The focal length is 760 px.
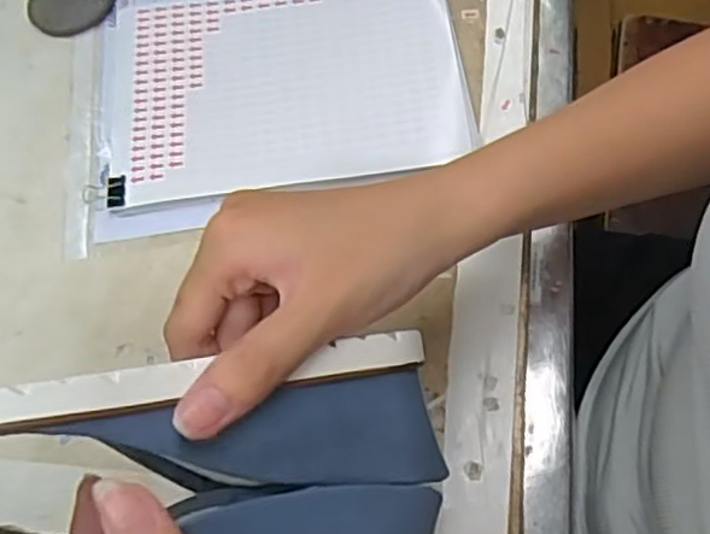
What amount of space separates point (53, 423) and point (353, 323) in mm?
101

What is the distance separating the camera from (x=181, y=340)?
30.3 centimetres

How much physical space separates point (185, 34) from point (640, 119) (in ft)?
0.973

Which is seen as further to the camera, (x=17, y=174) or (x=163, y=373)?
(x=17, y=174)

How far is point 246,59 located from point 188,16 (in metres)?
0.054

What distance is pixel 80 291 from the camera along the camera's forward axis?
43.3 centimetres

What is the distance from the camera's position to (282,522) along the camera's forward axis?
25.2 centimetres

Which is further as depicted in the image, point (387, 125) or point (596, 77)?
point (596, 77)

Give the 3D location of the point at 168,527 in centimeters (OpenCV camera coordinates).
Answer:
(-5.2, 7.3, 22.3)

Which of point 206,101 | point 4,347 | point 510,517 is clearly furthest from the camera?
point 206,101

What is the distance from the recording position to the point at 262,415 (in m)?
0.266

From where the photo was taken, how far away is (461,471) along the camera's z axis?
0.372 metres

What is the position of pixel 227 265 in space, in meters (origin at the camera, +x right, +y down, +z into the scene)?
(-0.047, -0.001, 0.283)

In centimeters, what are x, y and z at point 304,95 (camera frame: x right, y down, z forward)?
(-3.1, -10.4, 45.8)

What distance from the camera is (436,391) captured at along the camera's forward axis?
38.9 cm

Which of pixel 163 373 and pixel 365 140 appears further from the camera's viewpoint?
pixel 365 140

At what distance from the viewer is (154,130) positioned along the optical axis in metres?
0.465

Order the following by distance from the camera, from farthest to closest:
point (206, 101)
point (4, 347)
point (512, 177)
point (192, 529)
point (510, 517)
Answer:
point (206, 101)
point (4, 347)
point (510, 517)
point (512, 177)
point (192, 529)

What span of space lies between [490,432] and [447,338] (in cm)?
5.3

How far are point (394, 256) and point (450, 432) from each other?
0.444 ft

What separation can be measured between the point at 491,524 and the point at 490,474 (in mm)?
23

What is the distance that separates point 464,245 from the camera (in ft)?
0.971

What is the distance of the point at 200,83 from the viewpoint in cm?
47.3
